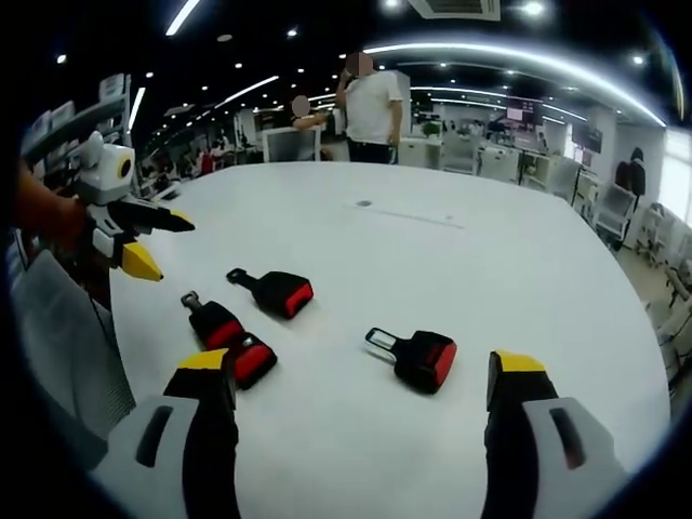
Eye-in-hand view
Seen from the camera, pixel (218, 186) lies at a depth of 40.8 inches.
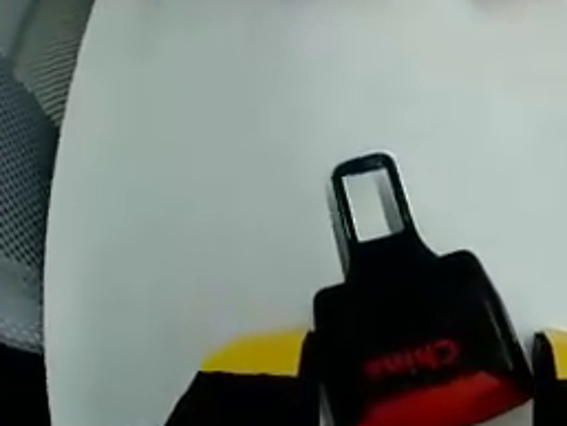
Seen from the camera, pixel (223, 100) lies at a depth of 7.7 inches.
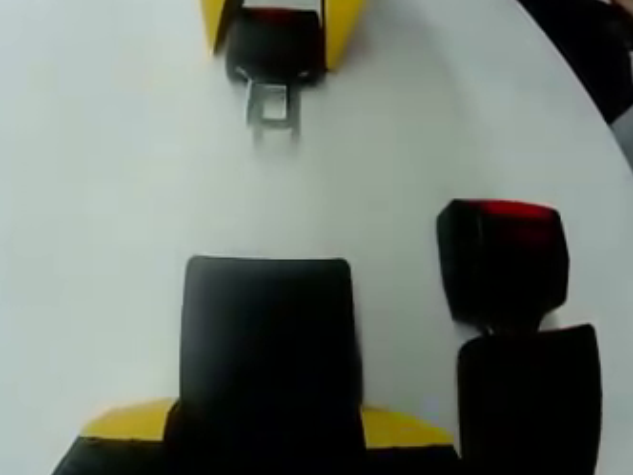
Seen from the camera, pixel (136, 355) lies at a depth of 4.9 inches.
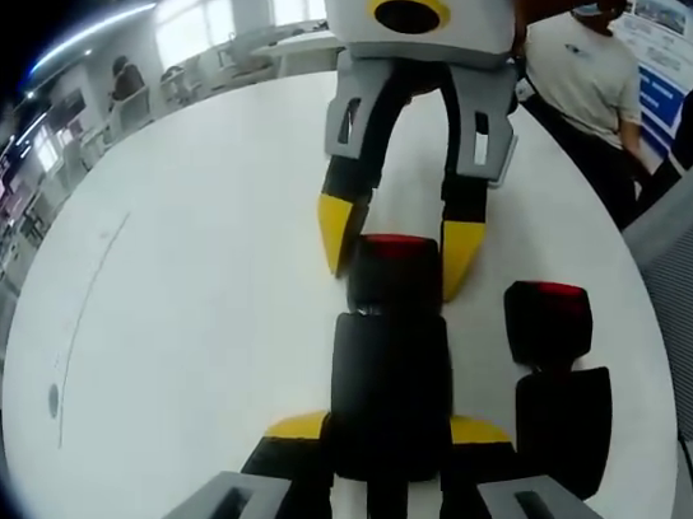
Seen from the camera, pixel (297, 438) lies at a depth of 3.1 inches.
